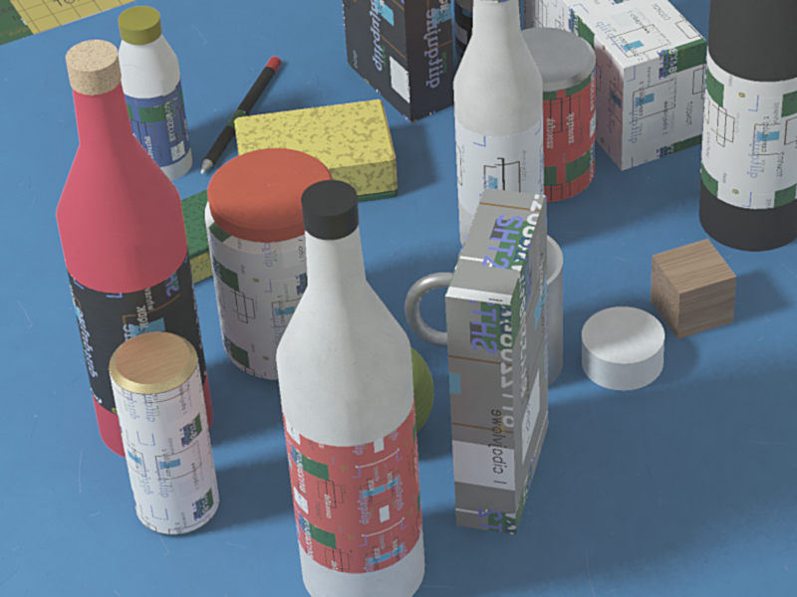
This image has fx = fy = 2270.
[request] From this vantage point, how far off is the jar at pixel x=259, y=250? I need it in meters. A rough figure will do. Answer in a sentence.
[reply] The jar at pixel x=259, y=250 sits 1.4 meters from the camera.
[request] the camera and the block at pixel x=692, y=289 less than 0.9 meters apart?
[reply] no
[request] Work out how far the spot at x=229, y=594 is from the camera's viewpoint. I need it in meters. A rough figure will do. Answer in a sentence.
[reply] The spot at x=229, y=594 lies at roughly 1.4 meters from the camera.
[request] What is the distance between the camera and the bottle at pixel x=349, y=417? I need it in meters. A rough figure will do. Answer in a sentence.
[reply] The distance between the lens and the bottle at pixel x=349, y=417 is 1.3 meters.
[request] What's the z-distance of the spot at x=185, y=122 from the camera? I need it in meters. A rough figure will do. Answer in a sentence.
[reply] The depth of the spot at x=185, y=122 is 1.7 meters.
[request] Distance of the bottle at pixel x=349, y=417 relative to the block at pixel x=692, y=289? I need it in meters. A rough figure will do. Answer in a sentence.
[reply] Between the block at pixel x=692, y=289 and the bottle at pixel x=349, y=417, the distance is 0.3 meters.
[request] What's the camera's distance to the spot at x=219, y=516? I need it in meters. A rough figure will do. Answer in a sentence.
[reply] The camera sees the spot at x=219, y=516 at a depth of 1.4 meters.
[request] Report the depth value at the spot at x=275, y=201. I need it in meters. A rough figure will do. Answer in a sentence.
[reply] The camera is separated from the spot at x=275, y=201 by 1.4 meters.
